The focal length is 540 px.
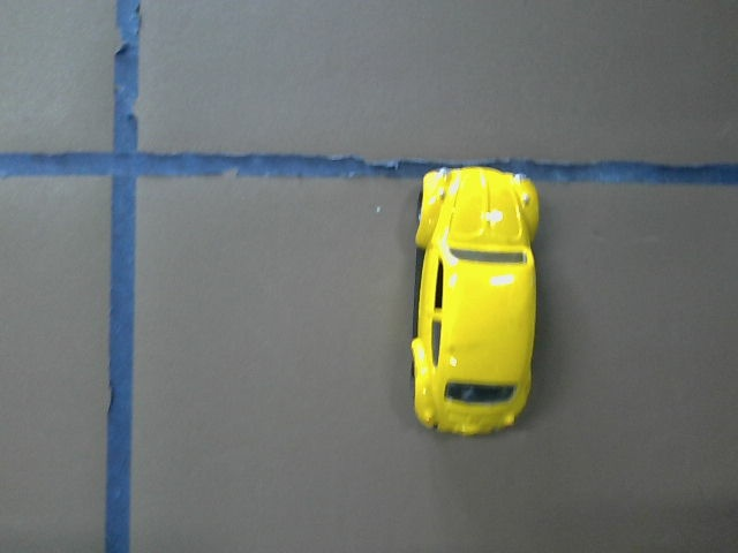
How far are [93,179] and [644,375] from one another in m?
0.252

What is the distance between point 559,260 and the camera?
23.5cm

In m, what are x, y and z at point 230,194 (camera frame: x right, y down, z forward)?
(-0.059, -0.037, 0.229)

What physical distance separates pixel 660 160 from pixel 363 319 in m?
0.150

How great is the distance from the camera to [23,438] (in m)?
0.222

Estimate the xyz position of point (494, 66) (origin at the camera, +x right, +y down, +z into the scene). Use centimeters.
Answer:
(5.5, -9.4, 23.7)

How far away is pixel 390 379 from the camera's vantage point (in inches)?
9.05

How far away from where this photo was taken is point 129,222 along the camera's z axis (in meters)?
0.226

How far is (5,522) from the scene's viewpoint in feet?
0.723

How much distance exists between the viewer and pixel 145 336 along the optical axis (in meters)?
0.225

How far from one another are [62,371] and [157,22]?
0.504 feet

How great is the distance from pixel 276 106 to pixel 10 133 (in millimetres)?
112

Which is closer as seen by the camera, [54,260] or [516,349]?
[516,349]

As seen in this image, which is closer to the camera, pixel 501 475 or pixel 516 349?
pixel 516 349

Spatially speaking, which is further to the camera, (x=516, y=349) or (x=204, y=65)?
(x=204, y=65)

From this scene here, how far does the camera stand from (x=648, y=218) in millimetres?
238

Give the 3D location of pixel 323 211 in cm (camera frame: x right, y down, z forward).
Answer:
(-2.0, -2.9, 23.1)

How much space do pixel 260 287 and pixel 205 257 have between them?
2.6 centimetres

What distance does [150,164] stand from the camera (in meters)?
0.228

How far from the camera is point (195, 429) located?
0.739 feet

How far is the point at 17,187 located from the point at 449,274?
0.600 ft
